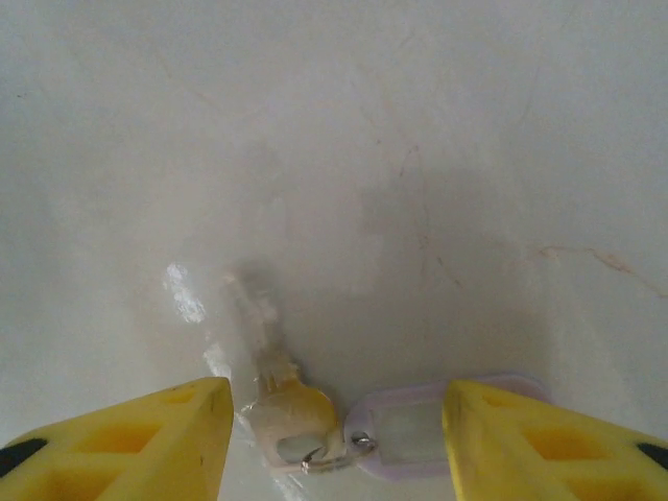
**Question:** Is the small silvery lilac-tagged key at x=275, y=402 on the gripper's right or left side?
**Answer:** left

